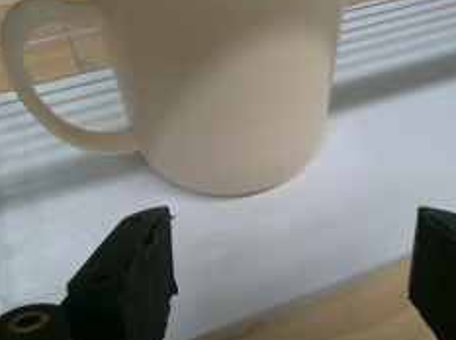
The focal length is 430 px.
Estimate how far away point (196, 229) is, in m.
0.173
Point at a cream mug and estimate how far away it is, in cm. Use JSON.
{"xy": [228, 75], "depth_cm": 12.8}
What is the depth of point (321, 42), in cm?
13.5
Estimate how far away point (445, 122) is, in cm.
20.4
